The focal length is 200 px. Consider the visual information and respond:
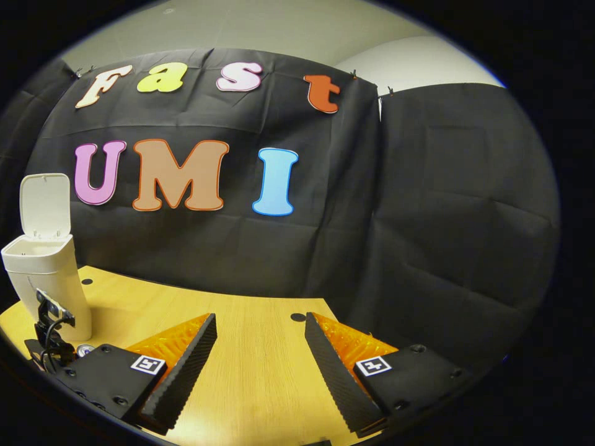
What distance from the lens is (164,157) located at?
2.011ft

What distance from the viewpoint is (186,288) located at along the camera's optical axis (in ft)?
2.343

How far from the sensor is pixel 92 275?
497 mm

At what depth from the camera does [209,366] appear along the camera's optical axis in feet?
1.028

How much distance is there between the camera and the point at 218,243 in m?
0.737

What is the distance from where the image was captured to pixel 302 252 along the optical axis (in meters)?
0.847

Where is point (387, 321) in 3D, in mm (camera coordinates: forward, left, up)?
(747, -428, -468)

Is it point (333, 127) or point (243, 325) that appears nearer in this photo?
point (243, 325)

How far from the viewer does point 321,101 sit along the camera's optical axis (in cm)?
76.9

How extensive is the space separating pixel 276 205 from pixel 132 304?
672 millimetres

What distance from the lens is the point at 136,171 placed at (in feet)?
1.910

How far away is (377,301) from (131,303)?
0.999m

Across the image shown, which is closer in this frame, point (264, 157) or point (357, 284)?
point (264, 157)

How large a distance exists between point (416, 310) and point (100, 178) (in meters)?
1.394

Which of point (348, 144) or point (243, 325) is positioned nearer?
point (243, 325)

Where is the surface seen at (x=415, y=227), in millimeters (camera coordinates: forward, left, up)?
(718, -475, -4)

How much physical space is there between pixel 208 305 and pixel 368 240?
2.478 feet
